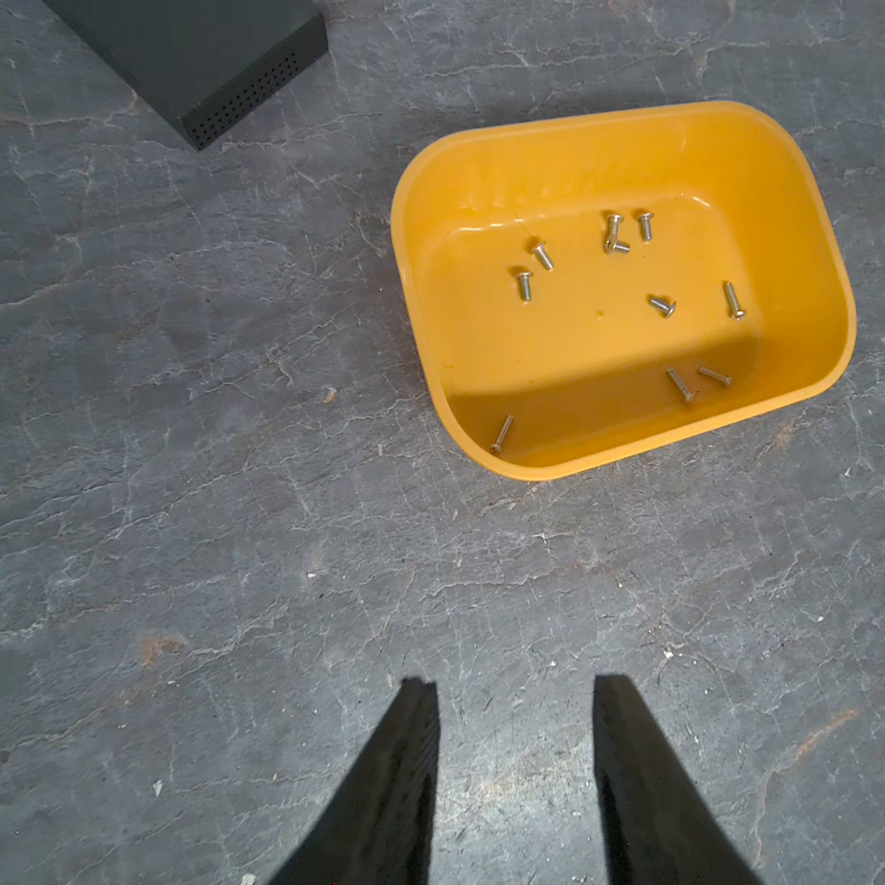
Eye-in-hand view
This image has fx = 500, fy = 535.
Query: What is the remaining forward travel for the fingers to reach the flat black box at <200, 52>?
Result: About 25.1 centimetres along the axis.
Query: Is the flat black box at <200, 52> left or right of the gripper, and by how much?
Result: From here, 16.0 centimetres left.
